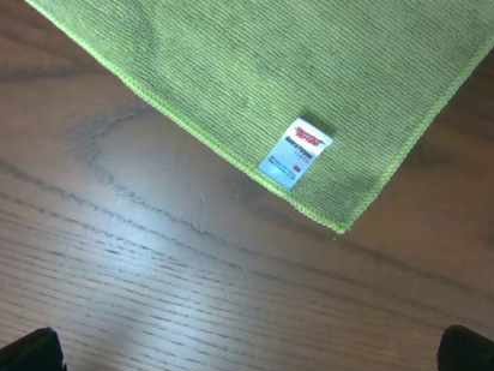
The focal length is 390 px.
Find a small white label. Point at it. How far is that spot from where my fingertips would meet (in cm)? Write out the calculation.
Where the fingertips would meet: pixel (243, 357), depth: about 9.5 cm
Small white label: pixel (295, 153), depth: about 20.5 cm
Ahead = object depth - fingertip depth = 20.5 - 9.5 = 11.0 cm
Right of the fingertips: about 2.7 cm
Down from the fingertips: about -6.7 cm
Total distance = sqrt(ahead^2 + right^2 + down^2) = sqrt(11.0^2 + 2.7^2 + (-6.7)^2) = 13.2 cm
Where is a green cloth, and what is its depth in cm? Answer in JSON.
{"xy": [272, 72], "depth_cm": 19.9}
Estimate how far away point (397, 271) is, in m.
0.22
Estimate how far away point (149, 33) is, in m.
0.20
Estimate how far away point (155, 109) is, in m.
0.21
